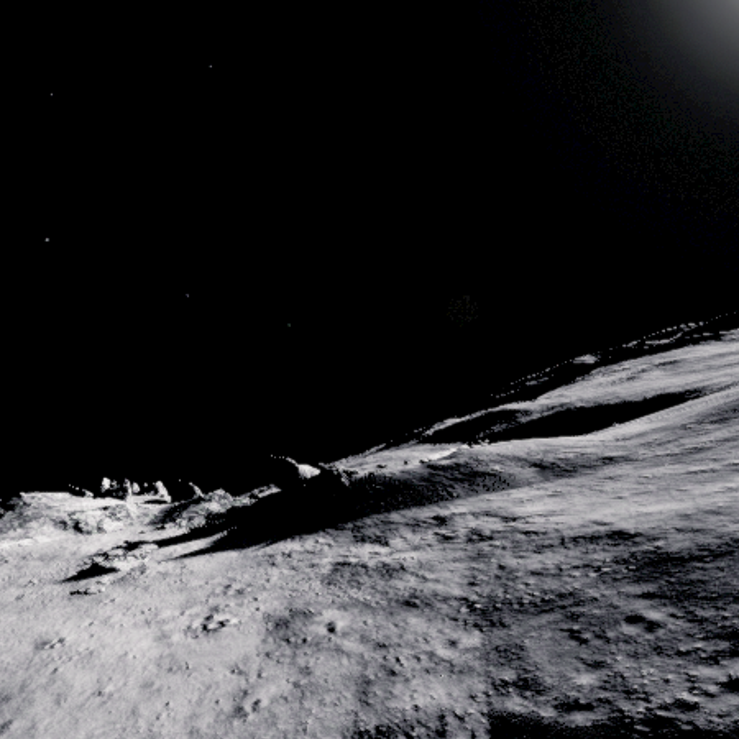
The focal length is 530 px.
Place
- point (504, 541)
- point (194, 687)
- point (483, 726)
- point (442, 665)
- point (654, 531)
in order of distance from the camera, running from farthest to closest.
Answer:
1. point (504, 541)
2. point (654, 531)
3. point (194, 687)
4. point (442, 665)
5. point (483, 726)

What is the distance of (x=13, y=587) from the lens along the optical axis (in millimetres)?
25860

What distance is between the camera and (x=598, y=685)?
850cm

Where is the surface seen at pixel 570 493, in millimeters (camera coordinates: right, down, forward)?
(9308, 5884, 23890)

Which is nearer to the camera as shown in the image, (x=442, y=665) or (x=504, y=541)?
(x=442, y=665)

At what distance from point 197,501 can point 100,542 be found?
959cm

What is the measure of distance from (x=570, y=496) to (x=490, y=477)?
25.5 feet

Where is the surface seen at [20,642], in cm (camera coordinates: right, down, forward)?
(-1248, 986, 1786)

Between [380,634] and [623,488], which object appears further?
[623,488]

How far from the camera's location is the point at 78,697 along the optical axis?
13284 mm

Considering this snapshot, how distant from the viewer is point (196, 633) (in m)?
16.6

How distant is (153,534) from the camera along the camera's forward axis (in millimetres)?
37311

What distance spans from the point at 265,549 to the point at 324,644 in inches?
612

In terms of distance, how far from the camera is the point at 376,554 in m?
22.9

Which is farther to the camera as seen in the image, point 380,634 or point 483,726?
point 380,634

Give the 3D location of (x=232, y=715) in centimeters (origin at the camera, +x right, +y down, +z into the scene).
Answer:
(-308, 781, 1107)

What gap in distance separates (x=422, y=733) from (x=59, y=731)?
356 inches

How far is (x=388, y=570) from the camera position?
782 inches

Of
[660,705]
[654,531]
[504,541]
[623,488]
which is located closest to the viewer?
[660,705]

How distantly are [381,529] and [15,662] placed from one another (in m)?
16.3

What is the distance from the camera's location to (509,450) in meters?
36.3

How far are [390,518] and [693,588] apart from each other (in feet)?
62.4

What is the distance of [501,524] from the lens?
2210 centimetres
